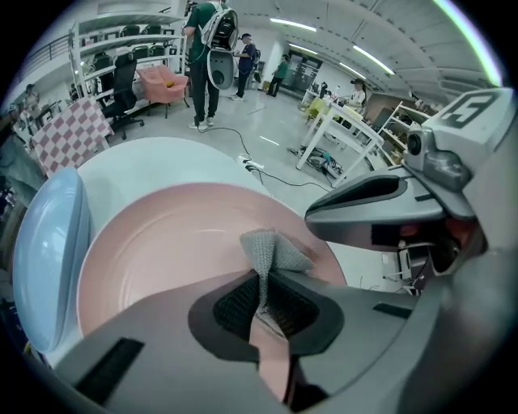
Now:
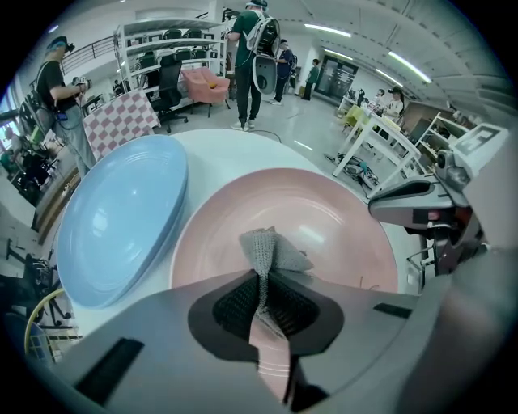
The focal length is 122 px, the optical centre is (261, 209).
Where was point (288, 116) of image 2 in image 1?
[250, 111]
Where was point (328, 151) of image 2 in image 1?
[291, 145]
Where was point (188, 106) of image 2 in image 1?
[144, 108]
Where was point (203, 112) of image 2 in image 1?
[161, 113]
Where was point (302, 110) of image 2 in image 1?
[265, 105]
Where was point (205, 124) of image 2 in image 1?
[162, 126]
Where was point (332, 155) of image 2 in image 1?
[295, 148]
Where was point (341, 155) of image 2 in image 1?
[304, 147]
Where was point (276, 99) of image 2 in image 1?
[238, 94]
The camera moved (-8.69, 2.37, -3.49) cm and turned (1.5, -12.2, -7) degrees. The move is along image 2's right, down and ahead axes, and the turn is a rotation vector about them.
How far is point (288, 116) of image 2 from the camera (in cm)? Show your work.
In image 1: (250, 111)
Lens distortion: too large to triangulate
Depth by eye ≈ 207.0 cm
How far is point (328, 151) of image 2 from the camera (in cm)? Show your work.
In image 1: (291, 145)
Lens distortion: too large to triangulate
Depth by eye ≈ 159.8 cm
